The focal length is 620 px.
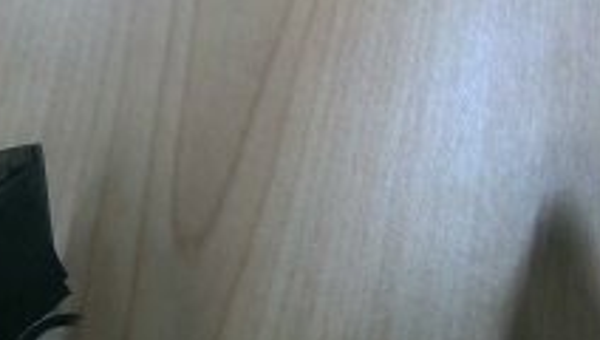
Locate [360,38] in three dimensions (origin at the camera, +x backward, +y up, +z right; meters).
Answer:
(-0.110, 0.024, 0.011)

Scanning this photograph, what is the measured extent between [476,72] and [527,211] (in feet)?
0.085

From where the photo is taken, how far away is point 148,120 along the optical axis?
10.5 centimetres

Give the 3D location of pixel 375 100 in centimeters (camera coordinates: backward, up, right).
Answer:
(-10.8, 1.2, 1.3)

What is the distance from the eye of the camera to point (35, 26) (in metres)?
0.107

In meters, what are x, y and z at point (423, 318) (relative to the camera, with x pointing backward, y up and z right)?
(-0.101, -0.024, 0.020)

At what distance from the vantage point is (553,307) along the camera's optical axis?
0.103 metres

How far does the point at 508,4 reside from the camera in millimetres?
114

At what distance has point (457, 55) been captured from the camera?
0.111m

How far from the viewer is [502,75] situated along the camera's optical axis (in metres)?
0.111

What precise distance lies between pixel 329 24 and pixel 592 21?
0.049 m

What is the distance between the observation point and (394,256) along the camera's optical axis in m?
0.103

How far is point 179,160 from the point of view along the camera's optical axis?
10.4cm

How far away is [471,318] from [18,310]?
0.225 ft

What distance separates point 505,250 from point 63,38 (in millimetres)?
85

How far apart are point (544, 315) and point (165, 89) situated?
74 mm

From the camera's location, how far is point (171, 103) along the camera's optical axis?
106 mm
